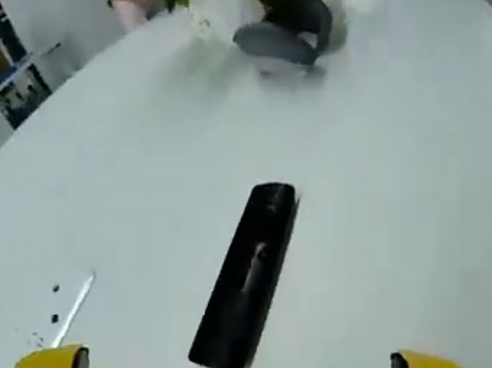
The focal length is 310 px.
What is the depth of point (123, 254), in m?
0.265
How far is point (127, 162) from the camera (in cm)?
35.8
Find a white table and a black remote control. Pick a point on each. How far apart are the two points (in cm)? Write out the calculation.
White table: pixel (459, 191), depth ≈ 21.3 cm
Black remote control: pixel (246, 276), depth ≈ 21.1 cm
Difference in the image plane ≈ 19.2 cm
Depth difference = 21.3 − 21.1 = 0.2 cm
Total distance = √(difference in the image plane² + depth difference²) = √(19.2² + 0.2²) = 19.2 cm
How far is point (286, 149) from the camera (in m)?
0.296
